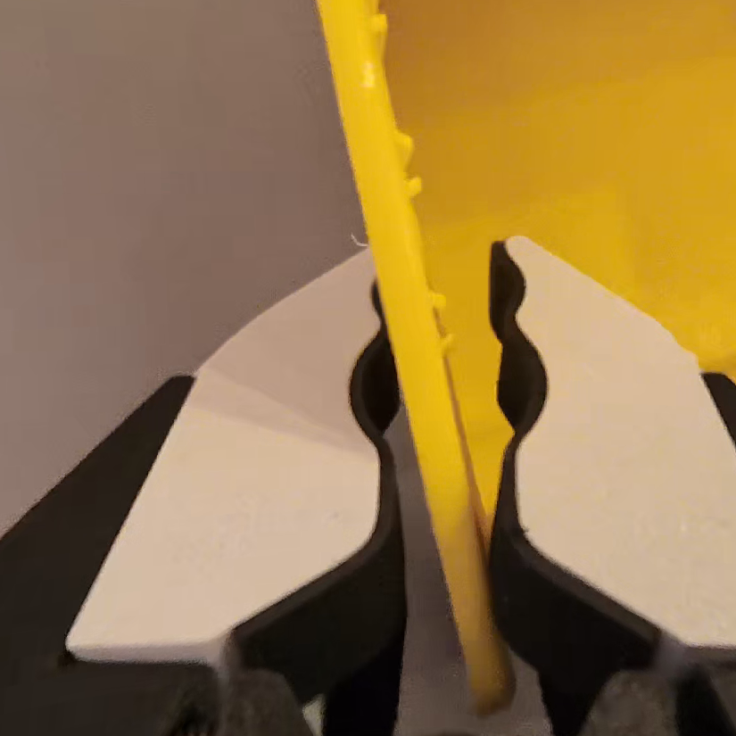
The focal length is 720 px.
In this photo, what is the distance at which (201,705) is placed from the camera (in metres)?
0.067

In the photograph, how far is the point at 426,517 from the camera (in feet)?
0.697

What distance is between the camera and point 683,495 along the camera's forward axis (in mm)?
74

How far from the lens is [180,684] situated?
0.217ft

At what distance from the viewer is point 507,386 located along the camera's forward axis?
0.106 meters

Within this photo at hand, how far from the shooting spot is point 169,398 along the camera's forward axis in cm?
9.4

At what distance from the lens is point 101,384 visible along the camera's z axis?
202mm
